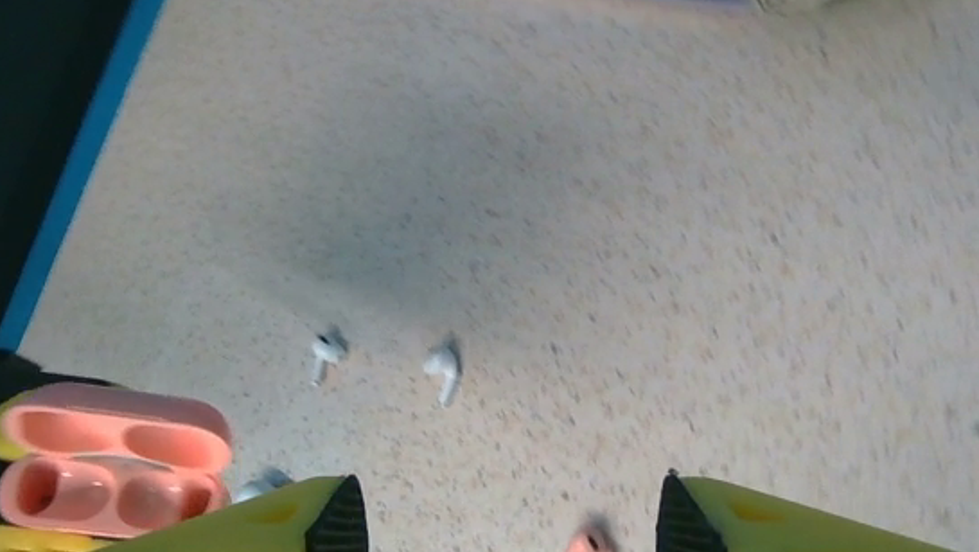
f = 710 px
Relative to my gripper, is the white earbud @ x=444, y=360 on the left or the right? Left.
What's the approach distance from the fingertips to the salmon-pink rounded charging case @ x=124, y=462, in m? 0.084 m.
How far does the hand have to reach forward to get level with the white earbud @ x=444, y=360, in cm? 26.1 cm.
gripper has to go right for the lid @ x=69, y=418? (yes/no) No.
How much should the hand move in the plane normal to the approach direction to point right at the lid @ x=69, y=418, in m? Left 0.119 m, down 0.053 m.
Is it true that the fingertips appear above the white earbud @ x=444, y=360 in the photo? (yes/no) No.
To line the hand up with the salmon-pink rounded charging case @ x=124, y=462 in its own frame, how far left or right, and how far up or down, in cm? Left 11.0 cm, down 7.1 cm.
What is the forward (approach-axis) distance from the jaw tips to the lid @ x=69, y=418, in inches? 3.2 in.
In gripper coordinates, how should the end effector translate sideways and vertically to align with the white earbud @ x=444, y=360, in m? Left 0.034 m, down 0.159 m.
